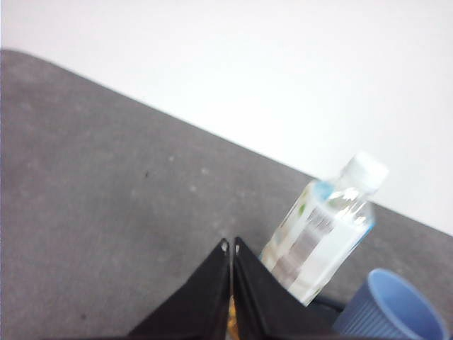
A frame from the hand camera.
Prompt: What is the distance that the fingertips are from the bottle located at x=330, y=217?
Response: About 151 millimetres

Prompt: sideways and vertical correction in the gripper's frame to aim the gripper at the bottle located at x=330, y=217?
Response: 77 millimetres right, 52 millimetres down

